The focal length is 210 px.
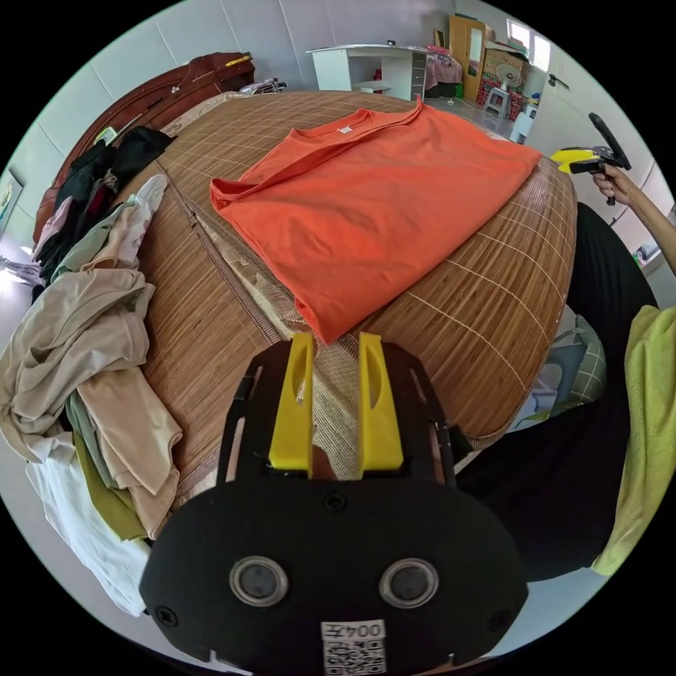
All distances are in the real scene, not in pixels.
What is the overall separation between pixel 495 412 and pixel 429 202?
297 millimetres

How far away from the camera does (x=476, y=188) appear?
0.858 ft

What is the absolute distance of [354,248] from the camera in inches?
9.57

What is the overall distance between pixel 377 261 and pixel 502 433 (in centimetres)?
23.8

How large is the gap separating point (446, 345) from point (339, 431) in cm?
13.5

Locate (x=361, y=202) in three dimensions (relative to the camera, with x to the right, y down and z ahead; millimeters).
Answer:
(37, -203, 274)

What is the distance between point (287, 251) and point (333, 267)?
7.2 centimetres

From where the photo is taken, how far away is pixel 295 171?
1.031 ft

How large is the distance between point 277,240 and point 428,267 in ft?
0.672

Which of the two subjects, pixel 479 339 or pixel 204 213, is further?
pixel 204 213

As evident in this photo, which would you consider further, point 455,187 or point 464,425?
point 455,187

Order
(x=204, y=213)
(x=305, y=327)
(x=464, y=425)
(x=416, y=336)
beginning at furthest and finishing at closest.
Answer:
(x=204, y=213)
(x=305, y=327)
(x=416, y=336)
(x=464, y=425)

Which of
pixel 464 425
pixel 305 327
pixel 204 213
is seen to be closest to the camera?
pixel 464 425

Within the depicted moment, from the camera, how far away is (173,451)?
0.225m

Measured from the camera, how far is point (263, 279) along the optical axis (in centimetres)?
27.9

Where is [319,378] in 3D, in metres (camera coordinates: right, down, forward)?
(-0.019, 0.042, 0.212)

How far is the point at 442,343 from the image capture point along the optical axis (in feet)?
0.647

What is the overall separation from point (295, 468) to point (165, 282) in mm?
446

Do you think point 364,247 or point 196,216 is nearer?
point 364,247

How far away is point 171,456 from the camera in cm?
21.8

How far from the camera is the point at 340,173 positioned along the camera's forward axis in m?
0.305

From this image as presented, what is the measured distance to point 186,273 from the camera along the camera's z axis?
12.29 inches

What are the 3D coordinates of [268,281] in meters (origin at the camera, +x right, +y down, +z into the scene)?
(-0.097, -0.079, 0.276)
